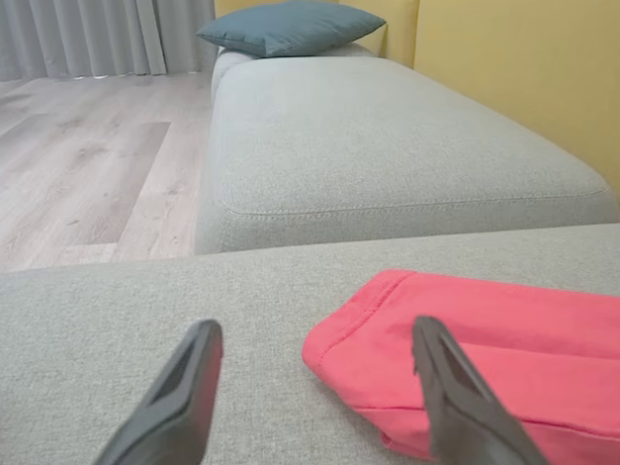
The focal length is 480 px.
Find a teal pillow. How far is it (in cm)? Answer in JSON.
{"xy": [303, 26], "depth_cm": 152.4}
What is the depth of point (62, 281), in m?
0.38
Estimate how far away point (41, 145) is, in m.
1.94
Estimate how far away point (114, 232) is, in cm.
127.8
